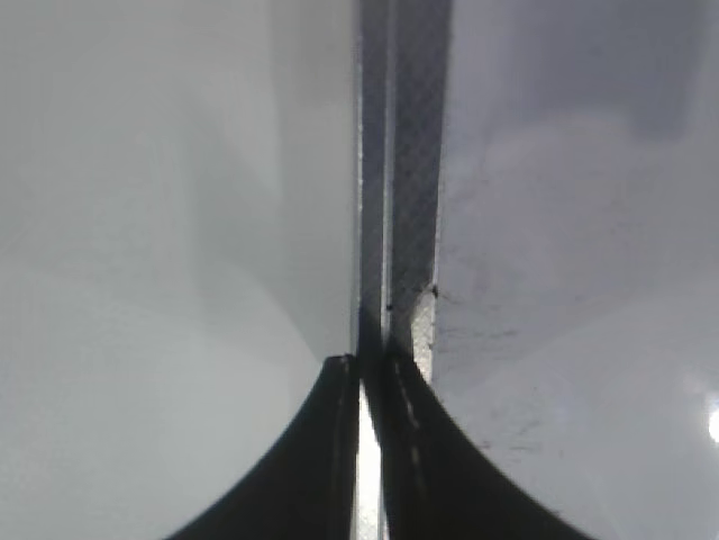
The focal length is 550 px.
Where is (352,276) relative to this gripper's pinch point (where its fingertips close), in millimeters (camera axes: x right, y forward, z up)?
(-4, -6, 27)

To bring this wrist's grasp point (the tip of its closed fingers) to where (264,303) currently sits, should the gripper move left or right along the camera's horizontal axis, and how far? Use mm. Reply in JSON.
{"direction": "left", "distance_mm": 23}

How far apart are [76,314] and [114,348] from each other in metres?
0.010

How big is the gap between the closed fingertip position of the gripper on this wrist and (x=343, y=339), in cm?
1.4

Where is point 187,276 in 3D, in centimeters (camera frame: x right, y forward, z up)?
(-3.6, 11.5, -0.5)

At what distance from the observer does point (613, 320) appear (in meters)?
0.119

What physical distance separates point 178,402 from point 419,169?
7.5 cm

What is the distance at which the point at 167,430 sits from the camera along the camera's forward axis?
0.128m

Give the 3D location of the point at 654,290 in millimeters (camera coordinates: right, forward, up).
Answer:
(62, 116, -8)

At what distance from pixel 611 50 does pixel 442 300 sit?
0.056 meters

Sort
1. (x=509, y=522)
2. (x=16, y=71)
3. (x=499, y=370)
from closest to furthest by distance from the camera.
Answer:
(x=509, y=522)
(x=16, y=71)
(x=499, y=370)

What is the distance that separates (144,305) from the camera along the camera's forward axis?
0.117 m

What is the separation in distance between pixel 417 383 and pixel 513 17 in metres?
0.067

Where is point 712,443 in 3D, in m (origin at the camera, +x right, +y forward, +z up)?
(0.083, 0.131, -0.045)

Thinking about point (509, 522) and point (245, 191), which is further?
point (245, 191)

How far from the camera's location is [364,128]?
0.101 metres

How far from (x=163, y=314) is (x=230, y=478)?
0.045 metres

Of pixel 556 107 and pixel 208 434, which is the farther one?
pixel 208 434

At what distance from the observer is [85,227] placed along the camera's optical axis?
0.111m

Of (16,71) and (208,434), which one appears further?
(208,434)

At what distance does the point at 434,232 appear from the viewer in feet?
0.357

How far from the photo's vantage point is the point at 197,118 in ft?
0.341

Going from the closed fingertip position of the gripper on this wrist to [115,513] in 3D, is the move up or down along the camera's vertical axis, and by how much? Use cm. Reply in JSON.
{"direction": "down", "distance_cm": 3.2}

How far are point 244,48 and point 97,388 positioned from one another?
80 mm

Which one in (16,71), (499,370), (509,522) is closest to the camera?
(509,522)

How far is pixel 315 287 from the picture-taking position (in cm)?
11.6

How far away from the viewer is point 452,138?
0.103 meters
